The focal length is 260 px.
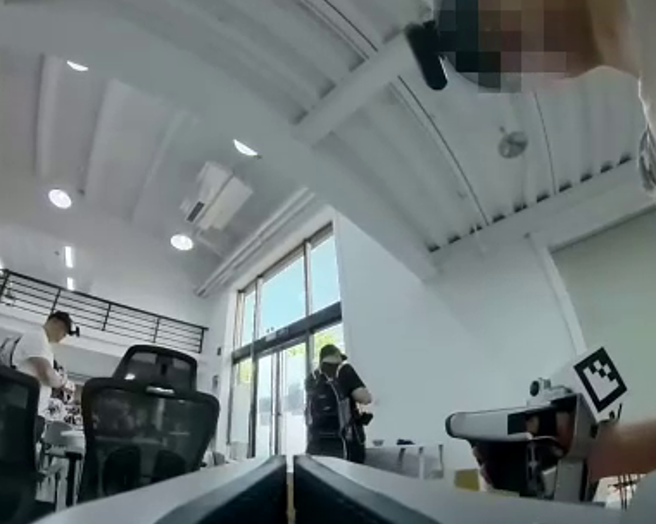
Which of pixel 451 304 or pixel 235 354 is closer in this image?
pixel 451 304

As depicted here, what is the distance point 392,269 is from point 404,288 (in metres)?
0.325

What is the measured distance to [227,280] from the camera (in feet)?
20.038

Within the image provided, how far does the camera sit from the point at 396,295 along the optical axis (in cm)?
307.0

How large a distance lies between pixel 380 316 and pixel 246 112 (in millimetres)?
2496

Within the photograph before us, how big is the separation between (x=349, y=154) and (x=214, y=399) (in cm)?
175.0

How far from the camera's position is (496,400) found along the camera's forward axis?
6.248 ft

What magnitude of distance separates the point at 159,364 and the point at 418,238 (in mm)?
2504

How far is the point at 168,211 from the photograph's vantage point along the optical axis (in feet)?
18.318

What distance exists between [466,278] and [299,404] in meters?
3.023

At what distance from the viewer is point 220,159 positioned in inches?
191.85

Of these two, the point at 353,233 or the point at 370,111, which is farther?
the point at 353,233

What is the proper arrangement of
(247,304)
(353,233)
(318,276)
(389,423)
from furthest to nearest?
(247,304), (318,276), (353,233), (389,423)

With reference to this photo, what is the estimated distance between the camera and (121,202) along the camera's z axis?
17.216 ft

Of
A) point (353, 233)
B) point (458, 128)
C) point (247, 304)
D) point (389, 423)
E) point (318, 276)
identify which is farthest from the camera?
point (247, 304)

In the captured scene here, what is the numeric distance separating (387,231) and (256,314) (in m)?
4.017

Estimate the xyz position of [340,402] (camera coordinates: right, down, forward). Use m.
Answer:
(0.119, 1.012, 1.718)

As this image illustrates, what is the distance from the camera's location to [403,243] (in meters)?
2.362

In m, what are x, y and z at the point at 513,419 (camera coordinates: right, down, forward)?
(0.168, 0.125, 0.180)

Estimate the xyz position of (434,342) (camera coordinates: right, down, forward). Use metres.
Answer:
(1.099, 0.771, 2.522)

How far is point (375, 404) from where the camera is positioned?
2591 millimetres

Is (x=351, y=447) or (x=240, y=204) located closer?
(x=351, y=447)

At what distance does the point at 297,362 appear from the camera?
414.0 centimetres
